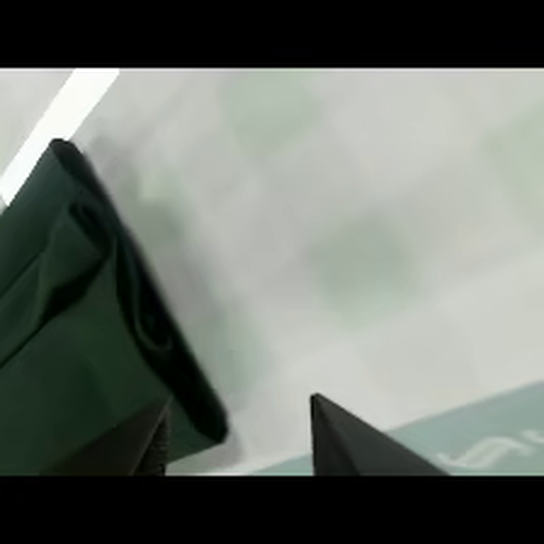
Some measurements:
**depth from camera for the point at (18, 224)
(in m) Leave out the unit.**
0.36

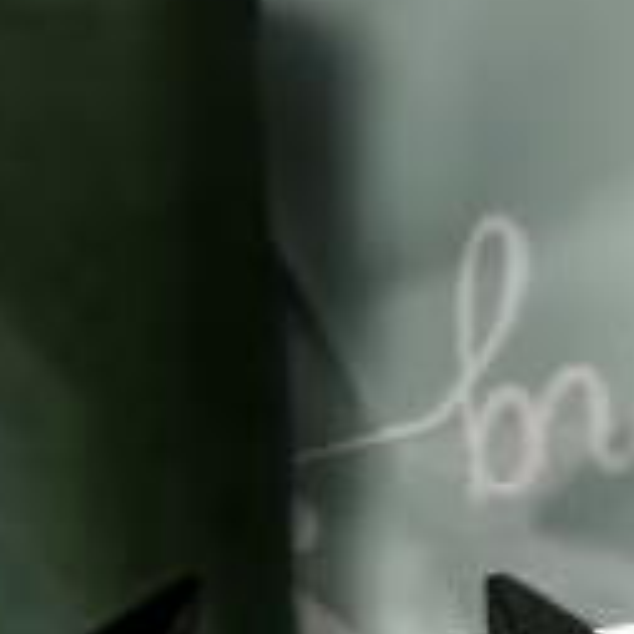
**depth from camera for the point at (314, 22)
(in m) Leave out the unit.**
0.16

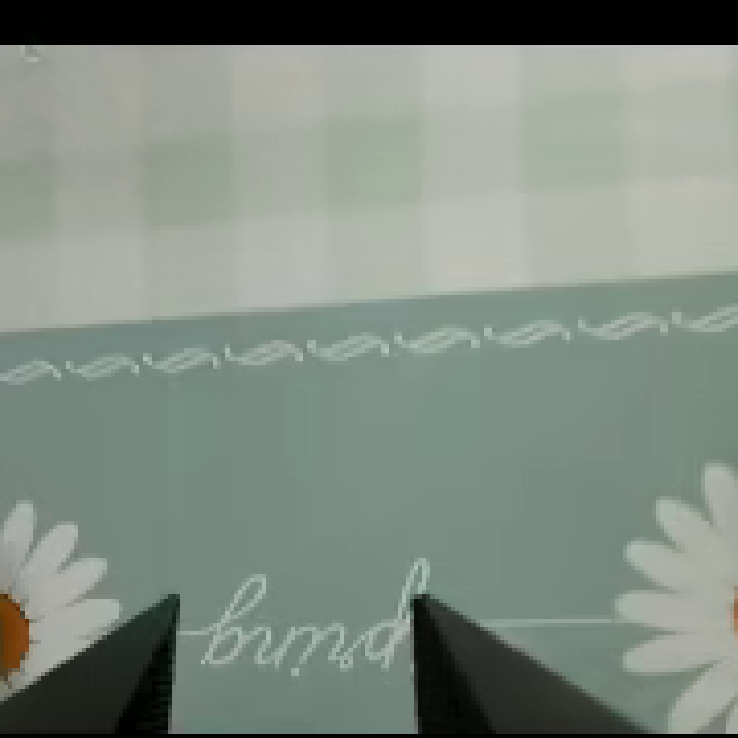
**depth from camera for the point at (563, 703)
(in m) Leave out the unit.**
0.14

